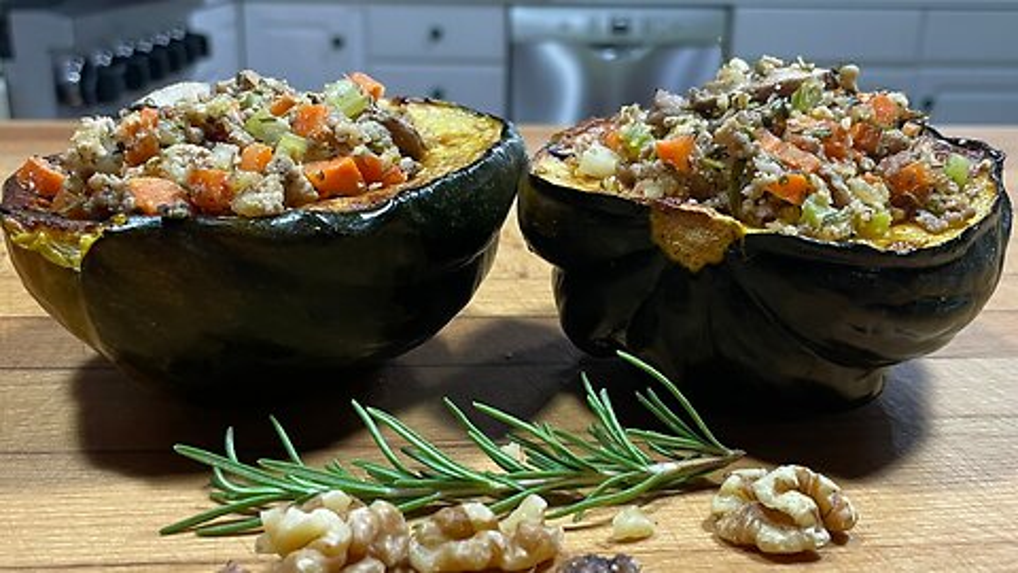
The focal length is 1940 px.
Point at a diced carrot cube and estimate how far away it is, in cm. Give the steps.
Location: (336, 177)
Edge pixels: (304, 172), (365, 183)
Size in the image = sqrt((365 - 304)^2 + (183 - 172)^2) = 62 px
True size: about 1.5 cm
Distance = focal length * true size / size in the image = 1940 * 1.5 / 62 = 46.9 cm
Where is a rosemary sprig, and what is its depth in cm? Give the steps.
Location: (454, 480)
Edge pixels: (162, 531), (734, 450)
Size in the image = sqrt((734 - 162)^2 + (531 - 450)^2) = 578 px
True size: about 13.0 cm
Distance = focal length * true size / size in the image = 1940 * 13.0 / 578 = 43.6 cm
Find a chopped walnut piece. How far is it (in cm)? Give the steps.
Location: (781, 510)
Edge pixels: (711, 508), (857, 514)
Size in the image = sqrt((857 - 711)^2 + (514 - 508)^2) = 146 px
True size: about 3.2 cm
Distance = focal length * true size / size in the image = 1940 * 3.2 / 146 = 42.5 cm
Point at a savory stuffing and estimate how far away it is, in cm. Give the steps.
Location: (783, 155)
Edge pixels: (563, 134), (987, 172)
Size in the image = sqrt((987 - 563)^2 + (172 - 134)^2) = 426 px
True size: about 10.3 cm
Distance = focal length * true size / size in the image = 1940 * 10.3 / 426 = 46.9 cm
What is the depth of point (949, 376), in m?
0.504
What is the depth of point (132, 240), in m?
0.436
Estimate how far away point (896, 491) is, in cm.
44.5
